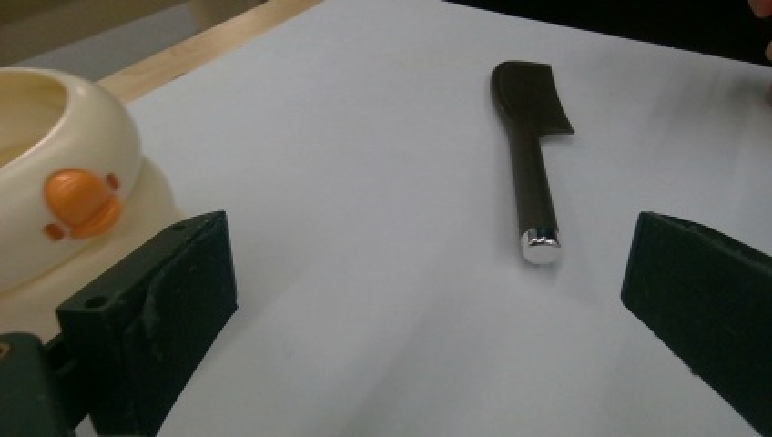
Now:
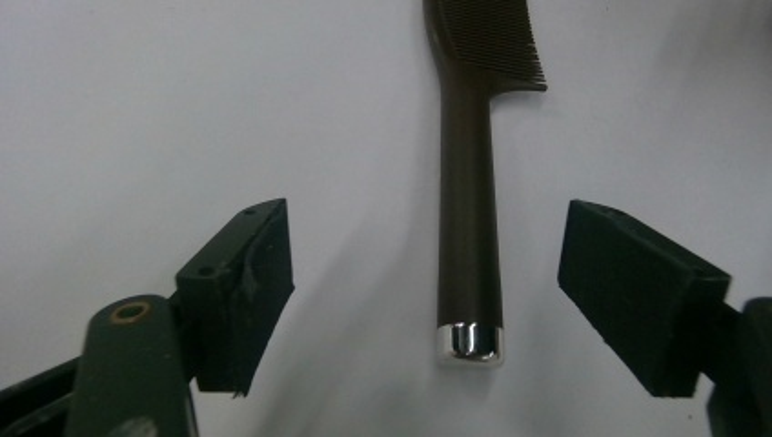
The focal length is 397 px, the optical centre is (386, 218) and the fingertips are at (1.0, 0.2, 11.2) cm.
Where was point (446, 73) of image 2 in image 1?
[510, 124]
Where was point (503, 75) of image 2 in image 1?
[546, 125]
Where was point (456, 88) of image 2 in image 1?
[516, 129]
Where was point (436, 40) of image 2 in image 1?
[501, 108]
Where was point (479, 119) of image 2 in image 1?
[533, 143]
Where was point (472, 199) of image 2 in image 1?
[534, 178]
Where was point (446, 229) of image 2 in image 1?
[519, 191]
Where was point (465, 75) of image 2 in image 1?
[522, 124]
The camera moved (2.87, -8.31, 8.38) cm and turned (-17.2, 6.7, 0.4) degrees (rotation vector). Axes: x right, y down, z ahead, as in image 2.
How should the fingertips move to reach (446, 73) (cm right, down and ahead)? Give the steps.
In image 1: (510, 124)
Lens distortion: small
Without the rotation = (510, 124) rotated by (17.2, -6.7, -0.4) degrees = (471, -11)
Shift in y = -11 − 73 = -84 px
Pixels from centre = -11 − 218 = -229 px
Depth = (focal length × move down − pixels from centre × move ahead) / shift = (397 × (-8.31) − (-229) × 8.38) / (-84) = (-3299.07 − (-1919.02)) / (-84) = -1380.05 / (-84) = 16.4 cm
Right of the camera = (x − centre x) × depth / focal length = (446 − 386) × 16.4 / 397 = 2.5 cm
Down from the camera = (y − centre y) × depth / focal length = (73 − 218) × 16.4 / 397 = -6.0 cm
From the fingertips = (right, down, depth) − fingertips = (2.5, -6.0, 16.4) − (1.0, 0.2, 11.2) = (1.5, -6.2, 5.2) cm
Is that point where the fingertips would close? no
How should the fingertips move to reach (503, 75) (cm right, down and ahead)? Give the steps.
In image 1: (546, 125)
Lens distortion: small
Without the rotation = (546, 125) rotated by (17.2, -6.7, -0.4) degrees = (509, -9)
Shift in y = -9 − 75 = -84 px
Pixels from centre = -9 − 218 = -227 px
Depth = (focal length × move down − pixels from centre × move ahead) / shift = (397 × (-8.31) − (-227) × 8.38) / (-84) = (-3299.07 − (-1902.26)) / (-84) = -1396.81 / (-84) = 16.6 cm
Right of the camera = (x − centre x) × depth / focal length = (503 − 386) × 16.6 / 397 = 4.9 cm
Down from the camera = (y − centre y) × depth / focal length = (75 − 218) × 16.6 / 397 = -6.0 cm
From the fingertips = (right, down, depth) − fingertips = (4.9, -6.0, 16.6) − (1.0, 0.2, 11.2) = (3.9, -6.2, 5.4) cm
Is that point where the fingertips would close? no
